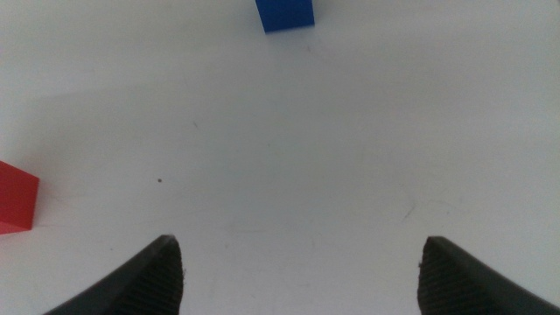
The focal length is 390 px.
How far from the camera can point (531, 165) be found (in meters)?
0.303

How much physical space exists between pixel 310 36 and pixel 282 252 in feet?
0.697

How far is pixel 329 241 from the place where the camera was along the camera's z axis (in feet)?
1.013

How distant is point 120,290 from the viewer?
0.084 meters

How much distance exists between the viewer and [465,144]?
0.319m

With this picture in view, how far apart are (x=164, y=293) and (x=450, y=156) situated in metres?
0.275

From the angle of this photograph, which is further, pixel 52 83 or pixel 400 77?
pixel 52 83

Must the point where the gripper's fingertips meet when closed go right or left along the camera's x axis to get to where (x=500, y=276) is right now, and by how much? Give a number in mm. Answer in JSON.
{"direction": "right", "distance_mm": 45}

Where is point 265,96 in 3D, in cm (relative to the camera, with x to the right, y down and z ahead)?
(-0.8, -5.9, 37.2)

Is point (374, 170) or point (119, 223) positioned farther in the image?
point (119, 223)

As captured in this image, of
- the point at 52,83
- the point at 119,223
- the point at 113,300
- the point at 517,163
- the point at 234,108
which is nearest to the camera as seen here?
the point at 113,300

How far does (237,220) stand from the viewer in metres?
0.329

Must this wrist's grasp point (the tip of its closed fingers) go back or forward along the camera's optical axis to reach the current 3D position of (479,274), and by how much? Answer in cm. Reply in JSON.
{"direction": "back", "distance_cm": 2.7}

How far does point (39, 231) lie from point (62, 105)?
5.21 inches

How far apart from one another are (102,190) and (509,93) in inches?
14.31

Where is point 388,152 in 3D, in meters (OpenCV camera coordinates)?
(0.094, -0.006, 0.328)

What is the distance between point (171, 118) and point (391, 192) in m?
0.215

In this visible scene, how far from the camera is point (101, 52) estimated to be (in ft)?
1.422

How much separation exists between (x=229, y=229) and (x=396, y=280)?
135 mm

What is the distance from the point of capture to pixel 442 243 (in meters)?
0.109

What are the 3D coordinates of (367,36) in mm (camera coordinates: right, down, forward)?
(89, -118, 378)

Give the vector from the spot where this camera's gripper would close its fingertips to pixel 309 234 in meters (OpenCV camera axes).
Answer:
(0.021, 0.028, 0.195)

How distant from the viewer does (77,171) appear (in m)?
0.376

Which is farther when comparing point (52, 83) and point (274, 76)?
point (52, 83)

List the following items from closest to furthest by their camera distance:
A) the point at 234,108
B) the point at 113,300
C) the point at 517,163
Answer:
the point at 113,300
the point at 517,163
the point at 234,108

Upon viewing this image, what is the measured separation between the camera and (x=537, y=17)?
35.3 centimetres

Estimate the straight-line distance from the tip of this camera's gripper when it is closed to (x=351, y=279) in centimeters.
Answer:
19.2
